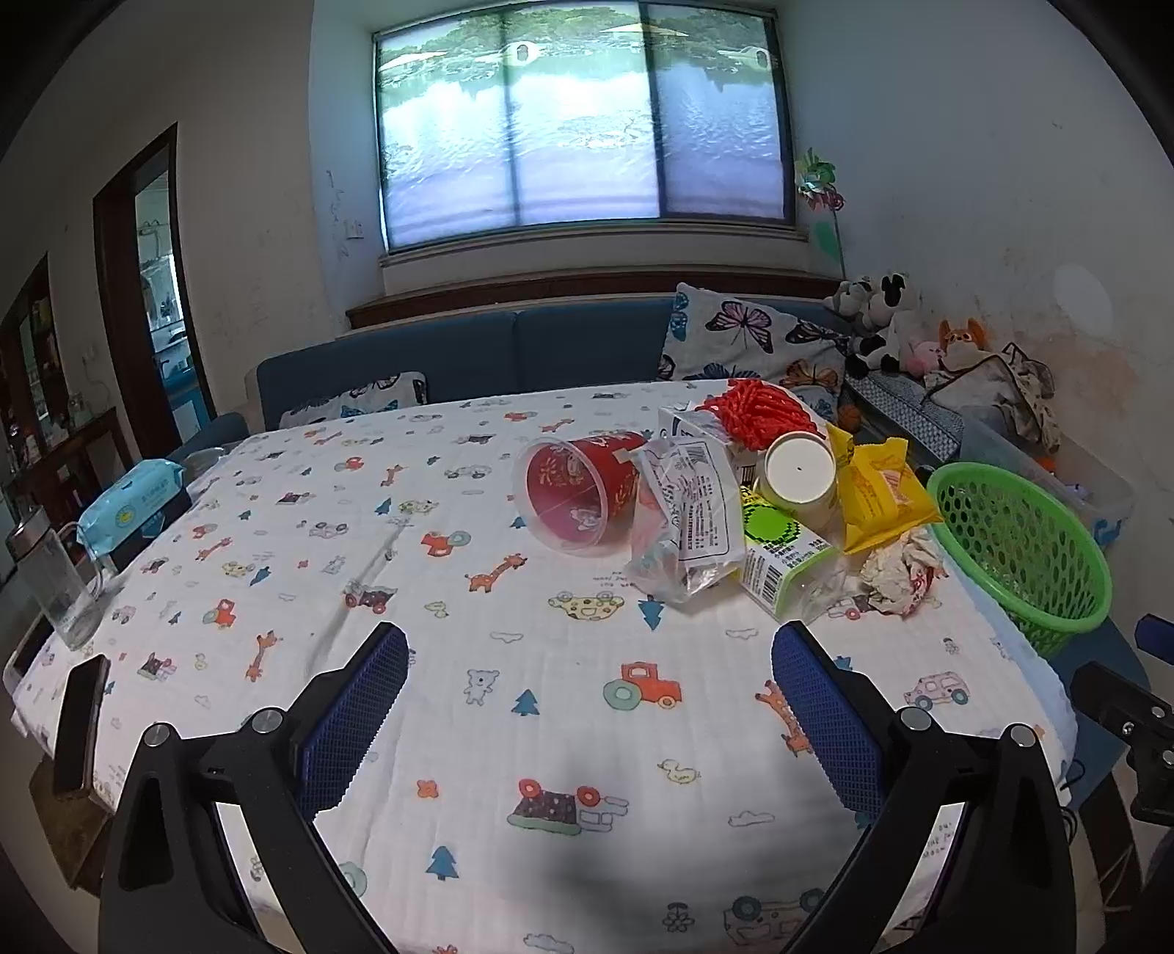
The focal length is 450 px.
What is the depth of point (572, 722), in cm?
22.7
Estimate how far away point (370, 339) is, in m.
1.352
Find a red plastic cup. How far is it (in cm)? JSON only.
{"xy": [572, 492], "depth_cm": 35.2}
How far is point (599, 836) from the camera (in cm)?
16.9
